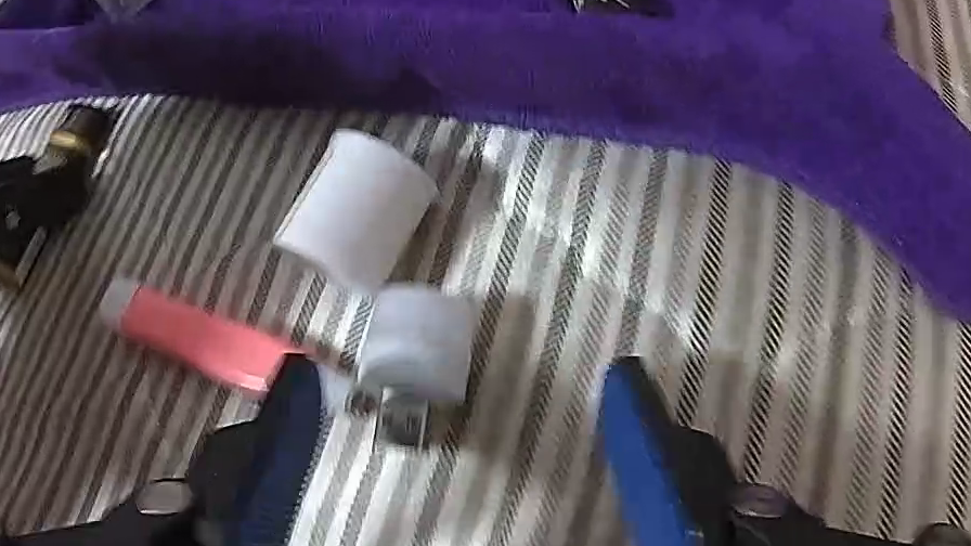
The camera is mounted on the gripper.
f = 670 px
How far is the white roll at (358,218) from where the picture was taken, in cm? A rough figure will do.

Around 15 cm.

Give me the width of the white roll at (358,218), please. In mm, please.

Around 28 mm.

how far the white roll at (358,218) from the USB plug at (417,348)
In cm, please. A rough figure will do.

Around 3 cm.

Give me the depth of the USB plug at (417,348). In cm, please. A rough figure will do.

Around 13 cm.

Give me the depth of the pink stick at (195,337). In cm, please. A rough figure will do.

Around 16 cm.

